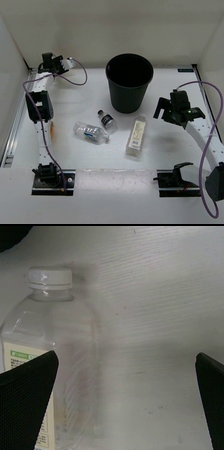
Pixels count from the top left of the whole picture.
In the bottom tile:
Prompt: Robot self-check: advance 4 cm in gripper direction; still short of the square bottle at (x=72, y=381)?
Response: No

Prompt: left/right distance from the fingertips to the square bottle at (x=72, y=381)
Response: Left by 59 mm

